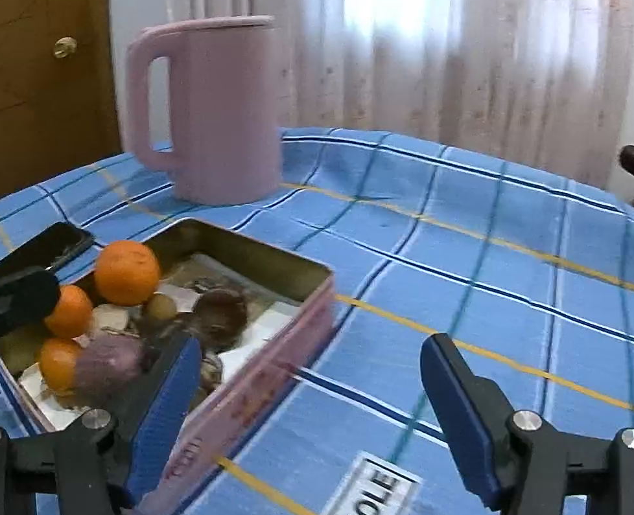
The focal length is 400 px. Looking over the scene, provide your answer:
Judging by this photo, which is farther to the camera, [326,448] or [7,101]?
[7,101]

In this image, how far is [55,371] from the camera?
0.196 metres

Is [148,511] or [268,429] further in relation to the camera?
[268,429]

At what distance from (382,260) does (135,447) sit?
1.003 ft

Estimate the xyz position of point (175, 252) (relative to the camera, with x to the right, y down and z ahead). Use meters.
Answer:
(-0.122, -0.004, 0.328)

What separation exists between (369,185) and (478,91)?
107.8cm

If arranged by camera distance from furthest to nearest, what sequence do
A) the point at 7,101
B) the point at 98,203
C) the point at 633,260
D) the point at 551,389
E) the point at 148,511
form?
the point at 7,101 → the point at 98,203 → the point at 633,260 → the point at 551,389 → the point at 148,511

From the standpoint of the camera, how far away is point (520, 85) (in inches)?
53.81

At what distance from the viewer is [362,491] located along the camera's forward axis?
178 mm

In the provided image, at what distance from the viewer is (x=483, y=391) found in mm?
86

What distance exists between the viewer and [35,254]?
1.091ft

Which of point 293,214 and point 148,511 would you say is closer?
point 148,511

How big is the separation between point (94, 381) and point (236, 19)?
0.357 m

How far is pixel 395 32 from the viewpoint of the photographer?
1103mm

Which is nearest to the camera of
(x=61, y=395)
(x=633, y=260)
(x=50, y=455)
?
(x=50, y=455)

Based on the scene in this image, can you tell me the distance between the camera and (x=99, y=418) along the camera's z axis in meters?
0.072

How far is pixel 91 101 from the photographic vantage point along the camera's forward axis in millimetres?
901

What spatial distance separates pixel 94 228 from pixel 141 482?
39.2 cm

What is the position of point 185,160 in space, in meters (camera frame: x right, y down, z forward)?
(-0.151, -0.110, 0.429)

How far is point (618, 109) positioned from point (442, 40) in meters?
1.450

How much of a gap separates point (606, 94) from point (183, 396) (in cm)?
244.1

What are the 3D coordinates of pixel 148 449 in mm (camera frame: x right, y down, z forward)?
(-36, 42, 73)

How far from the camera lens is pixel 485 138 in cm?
136.5
